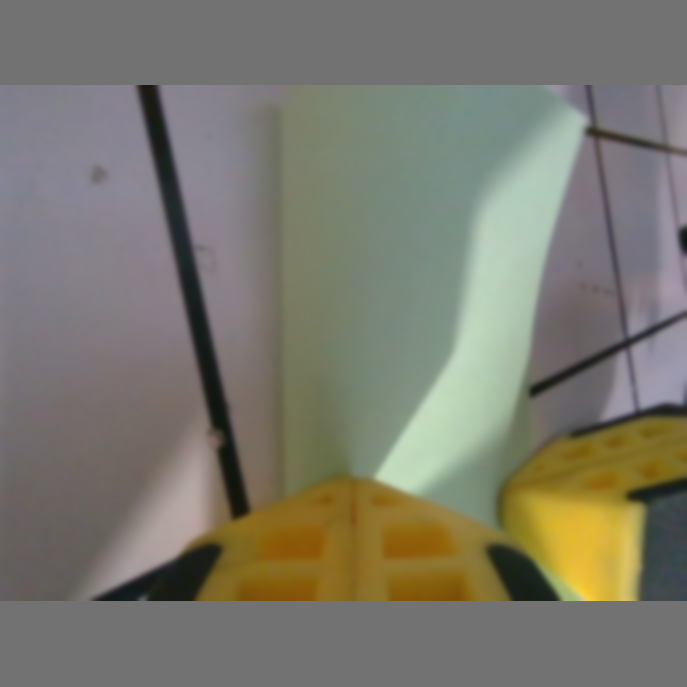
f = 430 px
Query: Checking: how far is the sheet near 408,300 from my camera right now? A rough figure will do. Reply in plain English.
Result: The depth is 11 cm.
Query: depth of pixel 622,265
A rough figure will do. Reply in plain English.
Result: Close to 20 cm.
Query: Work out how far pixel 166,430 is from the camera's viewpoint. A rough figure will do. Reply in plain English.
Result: The depth is 8 cm.
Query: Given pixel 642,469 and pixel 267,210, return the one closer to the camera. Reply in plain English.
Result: Pixel 267,210, I think.
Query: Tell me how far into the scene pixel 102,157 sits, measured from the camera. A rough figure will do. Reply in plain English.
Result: Roughly 7 cm.
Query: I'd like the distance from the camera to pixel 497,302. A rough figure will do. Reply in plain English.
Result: Approximately 14 cm.
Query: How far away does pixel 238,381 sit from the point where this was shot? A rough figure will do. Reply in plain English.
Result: 9 cm.
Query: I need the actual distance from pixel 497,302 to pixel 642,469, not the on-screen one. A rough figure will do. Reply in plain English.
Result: It comes to 6 cm.
